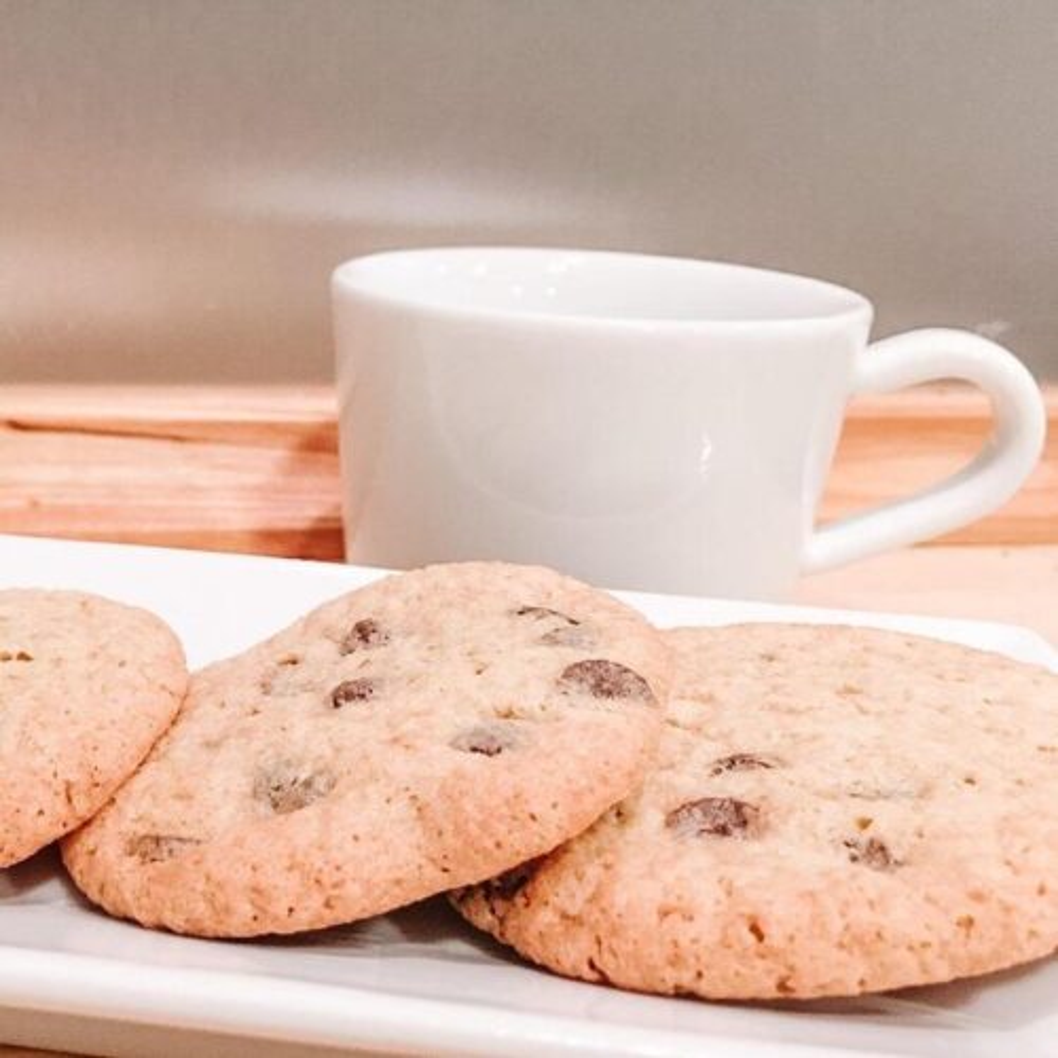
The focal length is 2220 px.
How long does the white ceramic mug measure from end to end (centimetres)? 10.7
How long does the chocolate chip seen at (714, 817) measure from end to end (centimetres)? 1.1
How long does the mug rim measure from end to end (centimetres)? 8.6
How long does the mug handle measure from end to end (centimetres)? 4.7
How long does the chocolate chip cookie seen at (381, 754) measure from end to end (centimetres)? 7.3
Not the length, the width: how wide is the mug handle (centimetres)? 3.1
